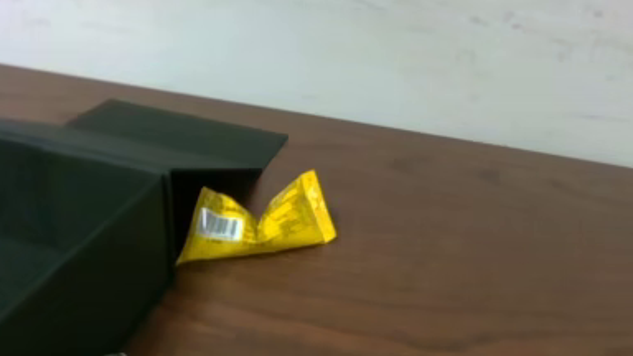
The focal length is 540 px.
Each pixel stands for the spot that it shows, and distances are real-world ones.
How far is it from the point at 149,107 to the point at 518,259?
0.409 meters

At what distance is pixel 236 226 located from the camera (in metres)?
0.374

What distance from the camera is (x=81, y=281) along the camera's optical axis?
0.269m

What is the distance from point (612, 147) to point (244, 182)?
0.416 metres

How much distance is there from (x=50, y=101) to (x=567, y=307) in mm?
537

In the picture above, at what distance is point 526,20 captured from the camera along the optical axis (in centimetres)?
54.3

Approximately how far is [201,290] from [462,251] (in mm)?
200

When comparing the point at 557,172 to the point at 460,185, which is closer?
the point at 460,185

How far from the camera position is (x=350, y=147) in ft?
1.844

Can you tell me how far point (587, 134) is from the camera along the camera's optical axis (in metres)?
0.579

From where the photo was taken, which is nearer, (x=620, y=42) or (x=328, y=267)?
(x=328, y=267)

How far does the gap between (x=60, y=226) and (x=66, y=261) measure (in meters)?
0.124

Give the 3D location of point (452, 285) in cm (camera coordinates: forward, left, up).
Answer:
(37.9, -10.0, -7.9)

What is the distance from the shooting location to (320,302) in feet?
1.167

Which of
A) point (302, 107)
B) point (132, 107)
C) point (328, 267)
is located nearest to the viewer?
point (328, 267)

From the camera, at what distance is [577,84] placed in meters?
0.558

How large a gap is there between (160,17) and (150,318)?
0.403m

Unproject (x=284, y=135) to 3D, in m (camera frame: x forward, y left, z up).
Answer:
(0.568, 0.031, 0.043)

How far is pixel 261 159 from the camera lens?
52.0 cm

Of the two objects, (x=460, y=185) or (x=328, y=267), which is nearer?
(x=328, y=267)

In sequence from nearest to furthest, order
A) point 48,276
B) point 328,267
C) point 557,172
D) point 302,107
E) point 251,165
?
point 48,276 < point 328,267 < point 251,165 < point 557,172 < point 302,107

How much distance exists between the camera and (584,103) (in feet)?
1.852

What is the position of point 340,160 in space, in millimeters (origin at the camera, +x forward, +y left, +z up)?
(534, -26, 17)
